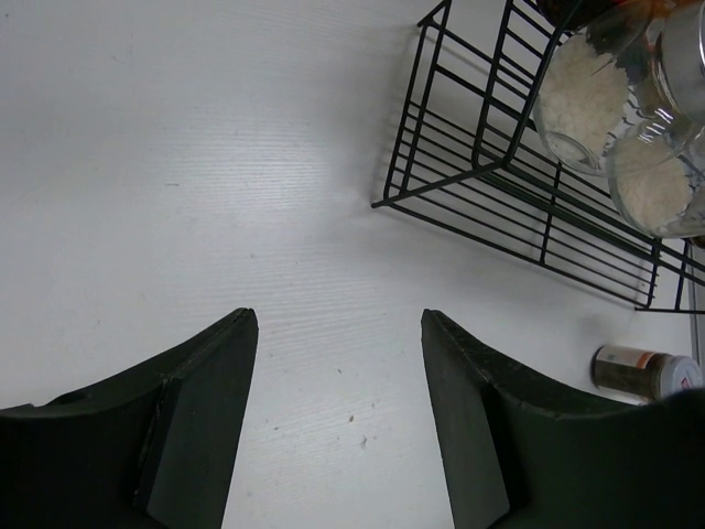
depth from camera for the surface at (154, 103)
Approximately 33 centimeters
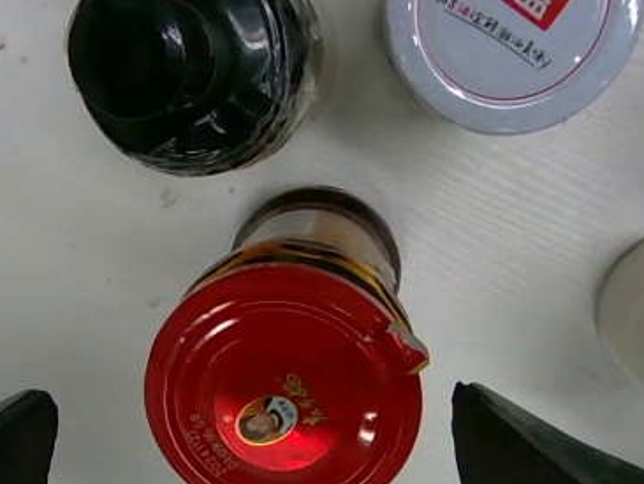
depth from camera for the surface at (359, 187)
Approximately 28 centimeters
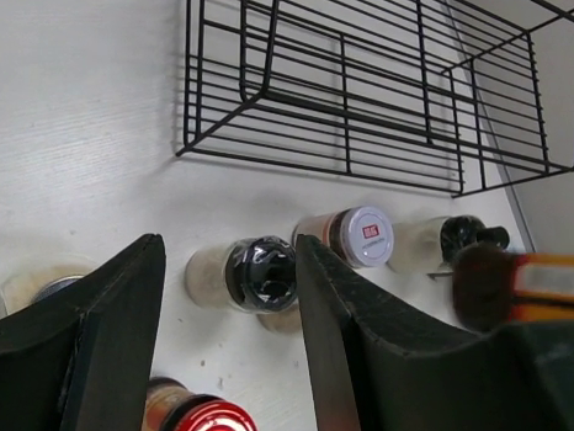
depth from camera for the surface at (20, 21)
Approximately 40 centimeters
